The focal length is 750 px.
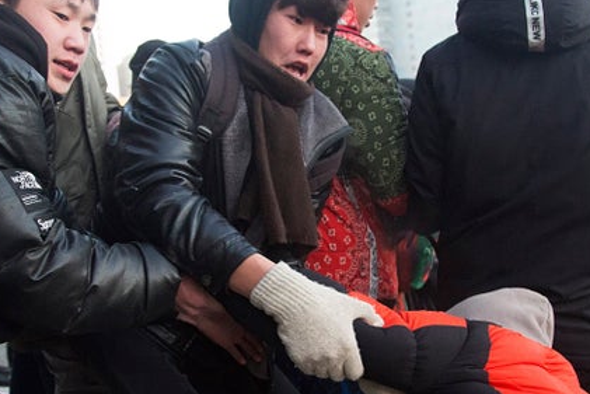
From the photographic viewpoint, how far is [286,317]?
166cm

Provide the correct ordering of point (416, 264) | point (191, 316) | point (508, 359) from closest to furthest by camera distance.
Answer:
point (508, 359) → point (191, 316) → point (416, 264)

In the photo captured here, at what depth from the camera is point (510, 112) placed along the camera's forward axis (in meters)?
2.35

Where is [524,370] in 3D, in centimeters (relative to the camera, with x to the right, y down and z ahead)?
(49, 37, 157)

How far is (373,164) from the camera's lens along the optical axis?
2.50 m

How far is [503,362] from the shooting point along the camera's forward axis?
158 centimetres

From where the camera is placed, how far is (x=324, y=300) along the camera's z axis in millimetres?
1644

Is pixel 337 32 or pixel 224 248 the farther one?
pixel 337 32

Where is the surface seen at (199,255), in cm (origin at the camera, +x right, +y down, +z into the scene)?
(-23, 14, 184)

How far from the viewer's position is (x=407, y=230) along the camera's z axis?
272 centimetres

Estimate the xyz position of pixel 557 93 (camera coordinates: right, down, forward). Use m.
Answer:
(0.81, -0.32, 2.33)

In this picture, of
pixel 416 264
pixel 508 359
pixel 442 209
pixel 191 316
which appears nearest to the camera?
pixel 508 359

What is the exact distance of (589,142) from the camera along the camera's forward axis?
230cm

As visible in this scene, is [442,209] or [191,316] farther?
[442,209]

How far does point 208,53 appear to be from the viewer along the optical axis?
2.21 m

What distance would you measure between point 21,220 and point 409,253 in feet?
6.01

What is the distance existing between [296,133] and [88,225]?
83 centimetres

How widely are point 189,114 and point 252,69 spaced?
0.25m

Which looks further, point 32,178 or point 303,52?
point 303,52

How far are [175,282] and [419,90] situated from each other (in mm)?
1109

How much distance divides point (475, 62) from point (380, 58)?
0.32 meters

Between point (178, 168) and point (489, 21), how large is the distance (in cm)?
110

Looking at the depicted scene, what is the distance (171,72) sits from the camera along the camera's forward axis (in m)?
2.11
